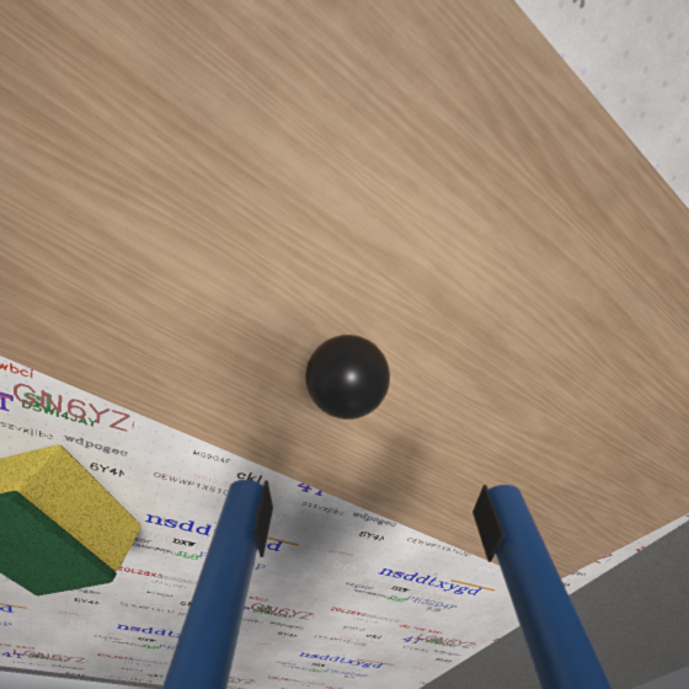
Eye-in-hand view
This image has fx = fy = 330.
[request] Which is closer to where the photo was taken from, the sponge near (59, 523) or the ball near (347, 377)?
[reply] The ball
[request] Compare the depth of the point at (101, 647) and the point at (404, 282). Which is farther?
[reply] The point at (101, 647)
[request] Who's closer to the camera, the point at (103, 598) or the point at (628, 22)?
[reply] The point at (628, 22)
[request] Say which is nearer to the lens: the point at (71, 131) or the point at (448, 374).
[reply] The point at (71, 131)
